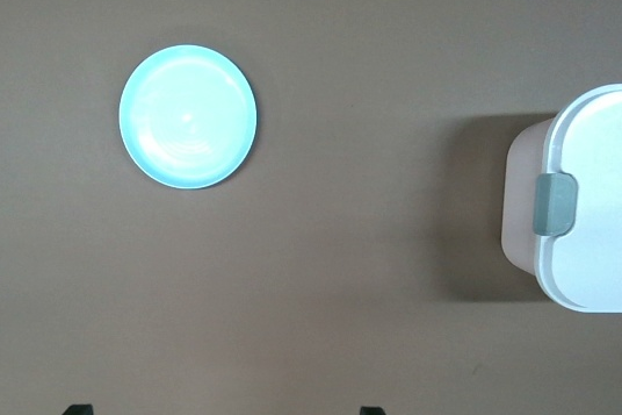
<question>how far is it the empty light blue plate at (187, 117) to the white box at (581, 199)
Use millimetres.</question>
<answer>475</answer>
<question>How wide should I open the fingers to get around the empty light blue plate in millimetres?</question>
<answer>186</answer>
